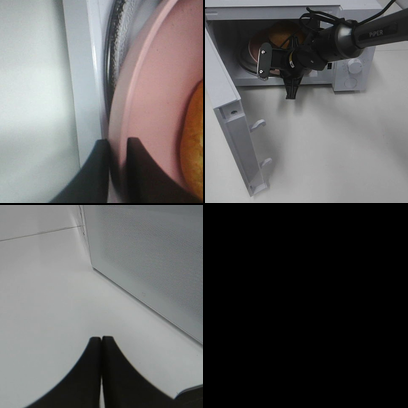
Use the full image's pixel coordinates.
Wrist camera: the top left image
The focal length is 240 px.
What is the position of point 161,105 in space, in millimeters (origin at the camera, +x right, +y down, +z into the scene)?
(37, 3, 148)

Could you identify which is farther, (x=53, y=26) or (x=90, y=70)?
(x=53, y=26)

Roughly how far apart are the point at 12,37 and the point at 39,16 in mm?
24

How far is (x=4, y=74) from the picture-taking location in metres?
0.15

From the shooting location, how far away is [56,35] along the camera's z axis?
16.7 cm

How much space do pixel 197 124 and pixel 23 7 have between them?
13.8 centimetres

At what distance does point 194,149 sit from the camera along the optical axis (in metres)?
0.16

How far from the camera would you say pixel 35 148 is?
0.16 metres

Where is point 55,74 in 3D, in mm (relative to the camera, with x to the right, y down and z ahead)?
(-32, -19, 165)

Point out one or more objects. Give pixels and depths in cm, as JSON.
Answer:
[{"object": "pink plate", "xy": [169, 75], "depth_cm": 14.7}]

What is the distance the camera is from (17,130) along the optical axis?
0.15 m

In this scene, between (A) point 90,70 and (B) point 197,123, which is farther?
(B) point 197,123

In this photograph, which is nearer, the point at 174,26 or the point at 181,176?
the point at 174,26

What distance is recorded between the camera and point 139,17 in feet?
0.51

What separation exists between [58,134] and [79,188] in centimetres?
9.1

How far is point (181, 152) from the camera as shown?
0.16 m

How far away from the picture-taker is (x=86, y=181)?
81mm

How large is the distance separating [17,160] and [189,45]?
0.13 meters
